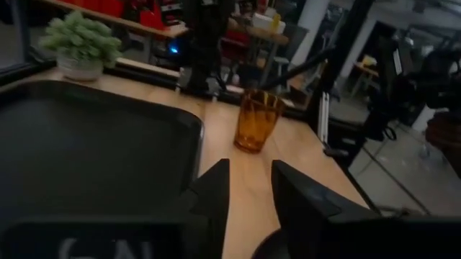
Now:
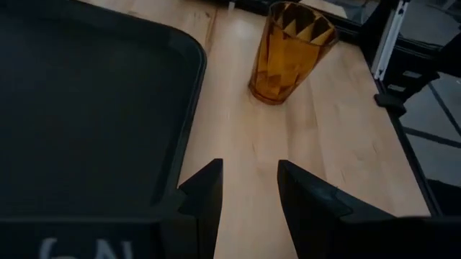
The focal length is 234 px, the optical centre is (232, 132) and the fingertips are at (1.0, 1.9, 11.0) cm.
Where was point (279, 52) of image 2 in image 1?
[252, 120]
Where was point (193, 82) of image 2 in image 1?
[197, 139]
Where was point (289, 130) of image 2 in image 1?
[266, 169]
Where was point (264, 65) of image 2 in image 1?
[243, 127]
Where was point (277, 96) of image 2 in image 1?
[254, 146]
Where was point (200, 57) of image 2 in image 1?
[200, 125]
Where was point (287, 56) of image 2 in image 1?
[257, 121]
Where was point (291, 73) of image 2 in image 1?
[261, 131]
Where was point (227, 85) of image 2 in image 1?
[219, 143]
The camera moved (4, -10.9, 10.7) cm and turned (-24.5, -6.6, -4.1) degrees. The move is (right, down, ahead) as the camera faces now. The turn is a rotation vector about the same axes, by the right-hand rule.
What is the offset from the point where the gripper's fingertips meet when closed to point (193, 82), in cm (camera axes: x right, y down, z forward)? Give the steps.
In image 1: (197, 139)
Lens distortion: small
With the camera's turn undone = (197, 139) rotated by (24.5, 6.6, 4.1) degrees = (226, 32)
Shift in y = 32 - 82 = -50 px
Pixels from centre = 32 - 132 = -100 px
Depth = (focal length * move down - pixels from centre * move ahead) / shift = (234 * (-10.9) - (-100) * 10.7) / (-50) = (-2550.6 - (-1070)) / (-50) = -1480.6 / (-50) = 29.6 cm
Right of the camera = (x - centre x) * depth / focal length = (193 - 232) * 29.6 / 234 = -4.9 cm
Down from the camera = (y - centre y) * depth / focal length = (82 - 132) * 29.6 / 234 = -6.3 cm
From the fingertips = (right, down, depth) - fingertips = (-4.9, -6.3, 29.6) - (1.0, 1.9, 11.0) = (-5.9, -8.2, 18.6) cm
Would closing now pinch that exact spot? no
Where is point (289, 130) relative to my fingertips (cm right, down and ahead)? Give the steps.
In image 1: (266, 169)
Lens distortion: small
With the camera's turn undone = (266, 169) rotated by (24.5, 6.6, 4.1) degrees = (296, 70)
Shift in y = 70 - 130 = -60 px
Pixels from centre = 70 - 132 = -62 px
Depth = (focal length * move down - pixels from centre * move ahead) / shift = (234 * (-10.9) - (-62) * 10.7) / (-60) = (-2550.6 - (-663.4)) / (-60) = -1887.2 / (-60) = 31.5 cm
Right of the camera = (x - centre x) * depth / focal length = (289 - 232) * 31.5 / 234 = 7.7 cm
Down from the camera = (y - centre y) * depth / focal length = (130 - 132) * 31.5 / 234 = -0.3 cm
From the fingertips = (right, down, depth) - fingertips = (7.7, -0.3, 31.5) - (1.0, 1.9, 11.0) = (6.7, -2.2, 20.5) cm
Would closing now pinch that exact spot? no
